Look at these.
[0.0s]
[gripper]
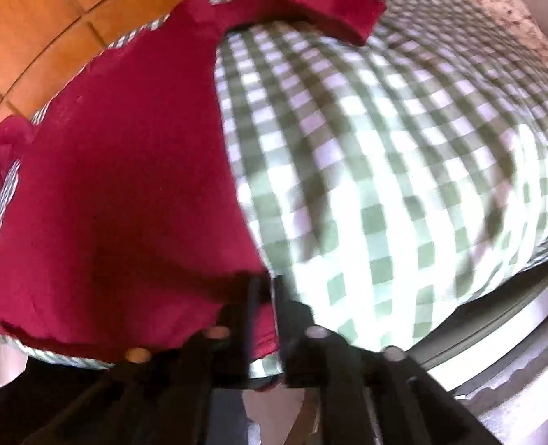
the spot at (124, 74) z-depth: 222 mm
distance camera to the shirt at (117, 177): 156 mm
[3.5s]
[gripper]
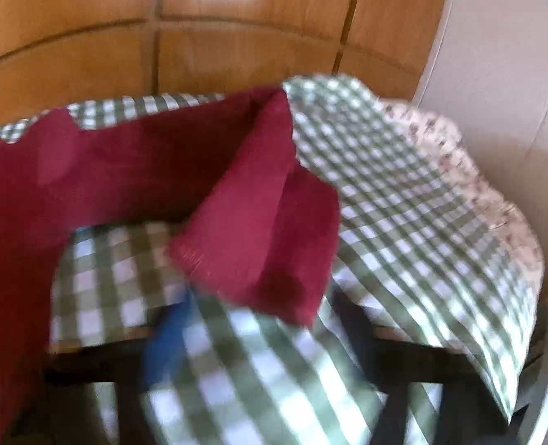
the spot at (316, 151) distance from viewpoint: 295 mm
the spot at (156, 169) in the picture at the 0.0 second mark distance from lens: 153 mm
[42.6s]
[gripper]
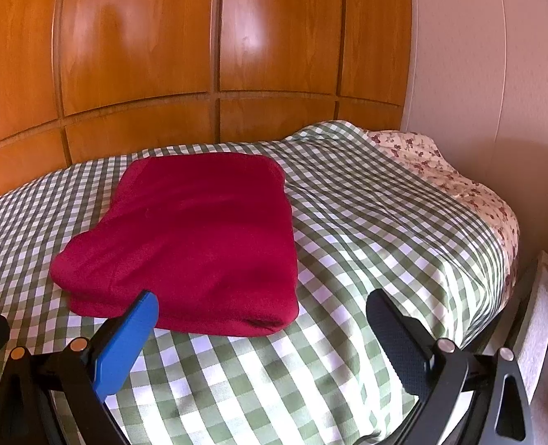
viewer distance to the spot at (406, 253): 264 mm
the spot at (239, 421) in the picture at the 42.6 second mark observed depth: 120 mm
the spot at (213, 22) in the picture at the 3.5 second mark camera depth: 336 mm
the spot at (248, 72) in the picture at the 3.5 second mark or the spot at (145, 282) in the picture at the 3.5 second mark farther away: the spot at (248, 72) in the picture at the 3.5 second mark
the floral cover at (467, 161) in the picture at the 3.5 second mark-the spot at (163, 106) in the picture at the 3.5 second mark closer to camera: the spot at (163, 106) in the picture at the 3.5 second mark
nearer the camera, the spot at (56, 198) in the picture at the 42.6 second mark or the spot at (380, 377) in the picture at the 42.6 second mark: the spot at (380, 377) in the picture at the 42.6 second mark
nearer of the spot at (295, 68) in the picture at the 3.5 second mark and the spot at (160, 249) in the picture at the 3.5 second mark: the spot at (160, 249) in the picture at the 3.5 second mark
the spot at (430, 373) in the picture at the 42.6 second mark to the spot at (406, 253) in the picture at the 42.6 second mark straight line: 231 mm
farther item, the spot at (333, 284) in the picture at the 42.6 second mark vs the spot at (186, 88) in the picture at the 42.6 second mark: the spot at (186, 88) in the picture at the 42.6 second mark
